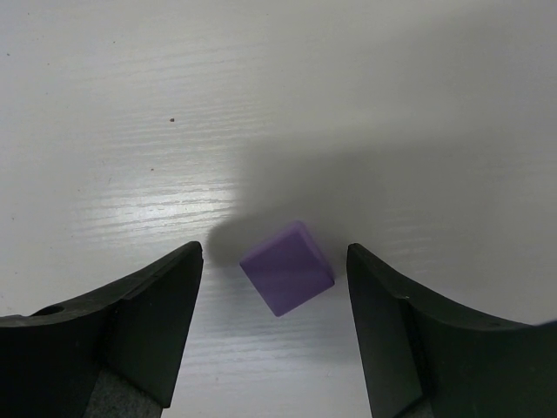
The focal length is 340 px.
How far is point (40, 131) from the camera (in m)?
0.156
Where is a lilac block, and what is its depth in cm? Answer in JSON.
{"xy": [287, 267], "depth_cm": 13.7}
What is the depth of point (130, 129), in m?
0.151
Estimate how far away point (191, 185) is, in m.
0.152
